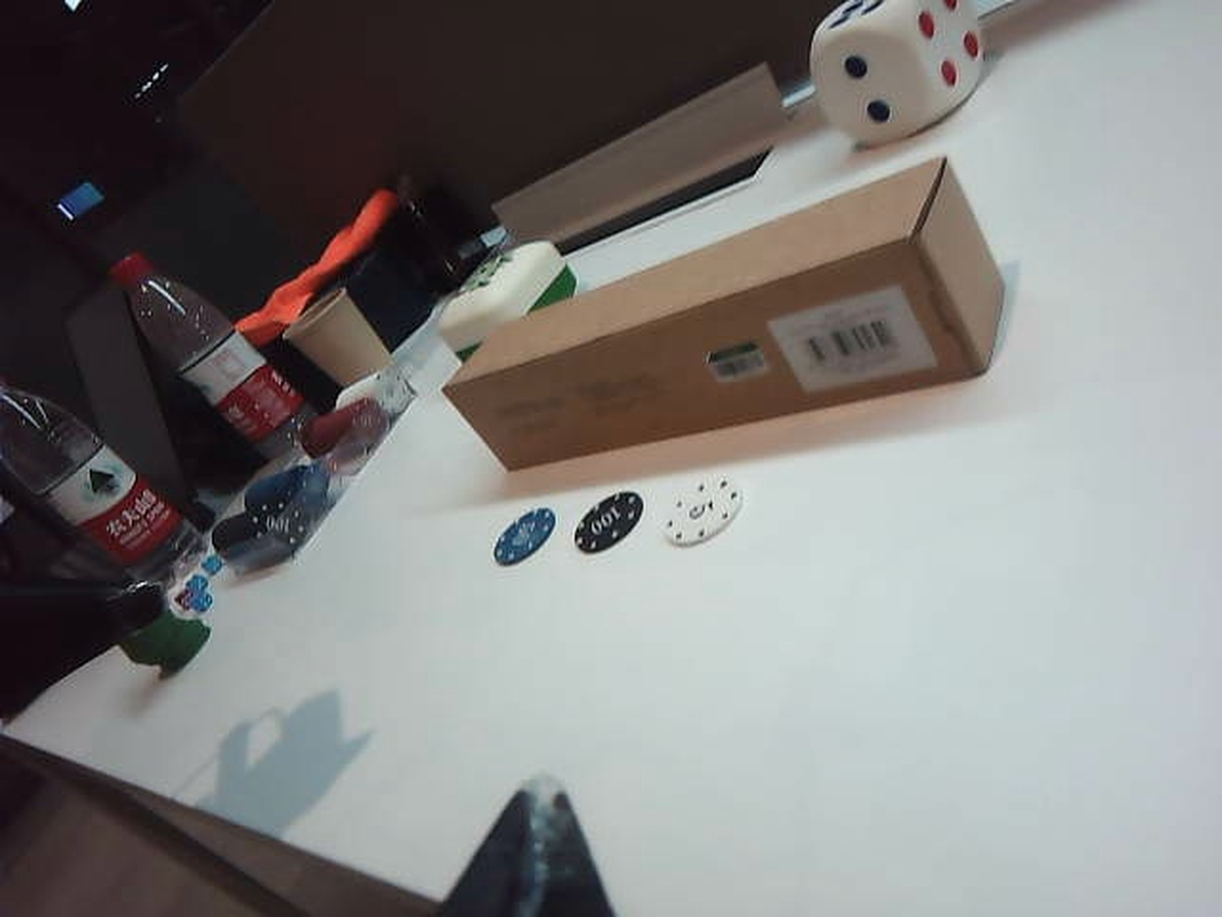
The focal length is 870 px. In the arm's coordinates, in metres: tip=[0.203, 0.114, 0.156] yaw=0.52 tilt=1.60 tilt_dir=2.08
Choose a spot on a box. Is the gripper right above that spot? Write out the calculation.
Box: pixel (724, 325)
Spot straight below the gripper: below the picture
Gap right in the picture ≈ 0.008 m
Gap up in the picture ≈ 0.295 m
Picture right, in the arm's axes = (cos(yaw), sin(yaw)) = (cos(0.52), sin(0.52)) = (0.868, 0.497)
Picture up, in the arm's axes = (-sin(yaw), cos(yaw)) = (-0.497, 0.868)
Move = gap right × picture right + gap up × picture up = 0.008 × (0.868, 0.497) + 0.295 × (-0.497, 0.868) = (-0.140, 0.260) m
New position = tip + move = (0.203, 0.114) + (-0.140, 0.260) = (0.063, 0.374) m
Length of the move = √((-0.140)² + 0.260²) = 0.295 m
Lined up (within 0.02 m)? 0.295 ≥ 0.02, so no
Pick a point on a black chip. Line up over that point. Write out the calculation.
Black chip: pixel (611, 522)
Spot straight below the gripper: below the picture
Gap right in the picture ≈ -0.084 m
Gap up in the picture ≈ 0.280 m
Picture right, in the arm's axes = (cos(yaw), sin(yaw)) = (cos(0.52), sin(0.52)) = (0.868, 0.497)
Picture up, in the arm's axes = (-sin(yaw), cos(yaw)) = (-0.497, 0.868)
Move = gap right × picture right + gap up × picture up = -0.084 × (0.868, 0.497) + 0.280 × (-0.497, 0.868) = (-0.212, 0.201) m
New position = tip + move = (0.203, 0.114) + (-0.212, 0.201) = (-0.009, 0.315) m
Length of the move = √((-0.212)² + 0.201²) = 0.292 m
Lined up before moving (within 0.02 m)? 0.292 ≥ 0.02, so no
